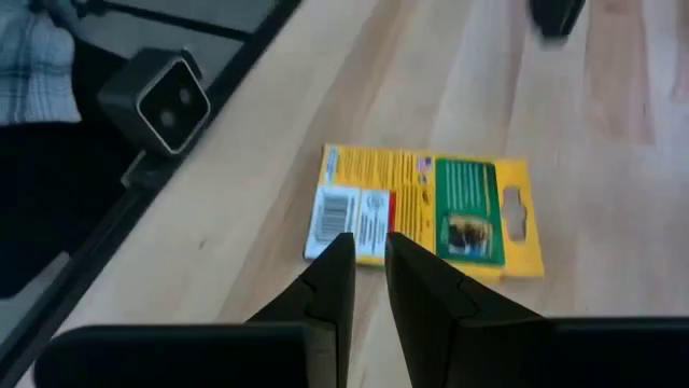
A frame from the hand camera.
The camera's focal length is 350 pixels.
what is distance between the surface at (106, 96) and the surface at (331, 196)
In centimetres, please.
=> approximately 13.0 cm
Which is closer: the surface at (278, 158), the surface at (331, 196)?
=> the surface at (331, 196)
Now determine: the surface at (580, 237) or the surface at (503, 124), which is farther from the camera?
=> the surface at (503, 124)
how far away is the surface at (75, 278) from the camera in this shot
In centimetres, please.
=> approximately 18.0 cm
Where along the depth axis is the surface at (106, 96), counting from the camera (centimetres)?
=> approximately 18.4 cm
Estimate how far from the lens the surface at (243, 66) is. In centimetres, please.
=> approximately 26.6 cm
